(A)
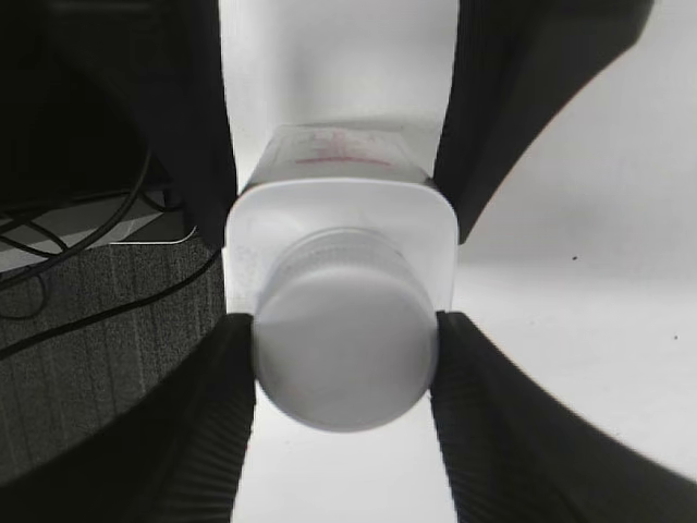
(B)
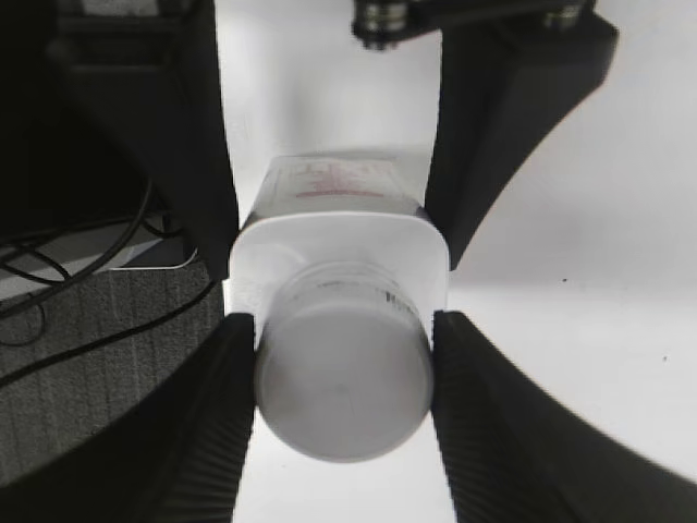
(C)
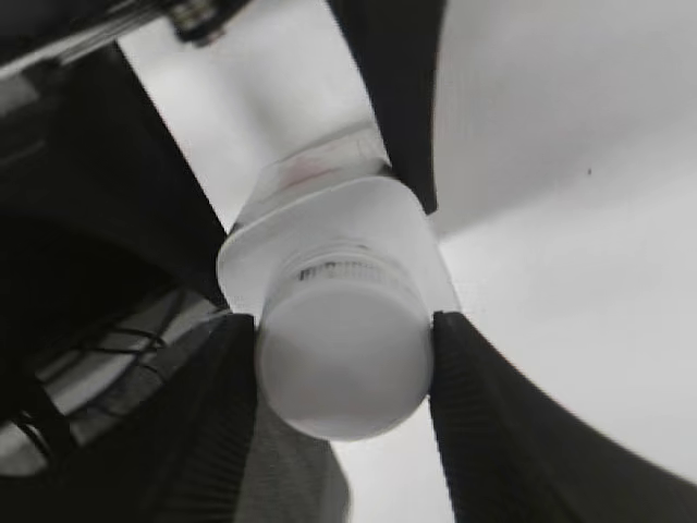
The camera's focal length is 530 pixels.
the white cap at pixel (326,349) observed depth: 11.3 cm
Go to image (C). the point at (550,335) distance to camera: 25.0 cm
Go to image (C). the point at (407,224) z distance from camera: 13.8 cm
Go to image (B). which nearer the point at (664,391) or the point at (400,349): the point at (400,349)
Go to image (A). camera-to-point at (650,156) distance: 21.7 cm
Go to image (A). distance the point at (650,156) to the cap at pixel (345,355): 17.1 cm
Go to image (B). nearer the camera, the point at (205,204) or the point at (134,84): the point at (134,84)
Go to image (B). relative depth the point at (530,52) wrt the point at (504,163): -2.4 cm
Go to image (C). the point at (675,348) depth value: 25.0 cm
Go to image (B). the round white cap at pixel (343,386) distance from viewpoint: 11.4 cm
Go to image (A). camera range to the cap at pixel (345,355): 11.1 cm
